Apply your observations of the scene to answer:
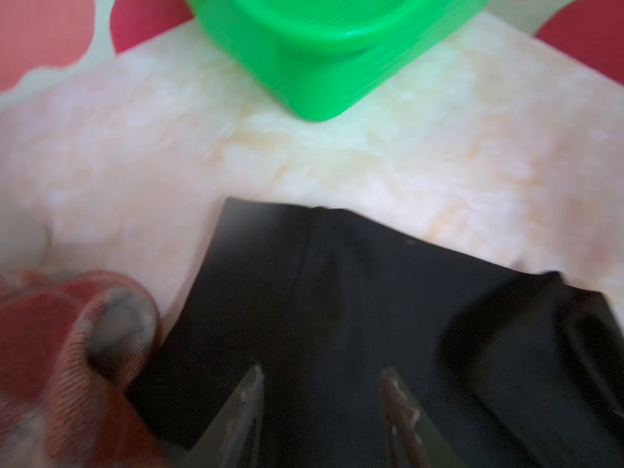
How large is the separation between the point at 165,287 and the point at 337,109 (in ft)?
0.634

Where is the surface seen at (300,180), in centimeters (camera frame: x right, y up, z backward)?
(-0.9, 4.3, -22.3)

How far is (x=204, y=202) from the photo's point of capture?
0.212m

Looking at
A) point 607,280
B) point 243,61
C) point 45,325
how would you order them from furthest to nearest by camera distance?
point 243,61, point 607,280, point 45,325

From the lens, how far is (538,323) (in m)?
0.164

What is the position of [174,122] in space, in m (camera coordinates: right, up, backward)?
(-0.126, 0.096, -0.245)

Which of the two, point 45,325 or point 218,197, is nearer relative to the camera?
point 45,325

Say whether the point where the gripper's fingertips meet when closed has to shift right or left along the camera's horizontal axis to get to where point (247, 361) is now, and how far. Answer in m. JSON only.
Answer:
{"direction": "left", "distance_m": 0.042}

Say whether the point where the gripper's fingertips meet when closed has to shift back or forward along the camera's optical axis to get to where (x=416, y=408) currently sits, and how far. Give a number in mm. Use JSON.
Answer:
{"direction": "back", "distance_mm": 24}

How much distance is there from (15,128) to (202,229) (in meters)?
0.197

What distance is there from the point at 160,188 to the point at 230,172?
0.182 feet

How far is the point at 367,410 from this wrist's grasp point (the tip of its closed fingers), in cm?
8.0

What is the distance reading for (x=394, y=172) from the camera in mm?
229

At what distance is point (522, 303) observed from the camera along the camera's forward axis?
0.552 feet

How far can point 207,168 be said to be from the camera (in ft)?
0.739

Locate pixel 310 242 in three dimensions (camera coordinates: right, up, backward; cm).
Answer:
(-0.1, -0.6, -19.1)

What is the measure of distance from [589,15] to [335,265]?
0.468m

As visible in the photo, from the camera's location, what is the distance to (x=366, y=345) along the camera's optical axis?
16.8cm

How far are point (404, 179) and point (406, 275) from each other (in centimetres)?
8.5

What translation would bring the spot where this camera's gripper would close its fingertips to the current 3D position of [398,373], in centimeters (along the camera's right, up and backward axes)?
(5.0, -3.2, -6.6)

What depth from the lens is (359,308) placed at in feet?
0.580

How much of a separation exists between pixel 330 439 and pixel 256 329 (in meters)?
0.071

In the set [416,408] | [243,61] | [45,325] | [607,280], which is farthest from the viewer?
[243,61]

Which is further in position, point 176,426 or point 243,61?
point 243,61

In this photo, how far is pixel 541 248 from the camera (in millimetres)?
204

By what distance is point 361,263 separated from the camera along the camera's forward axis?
0.187 metres
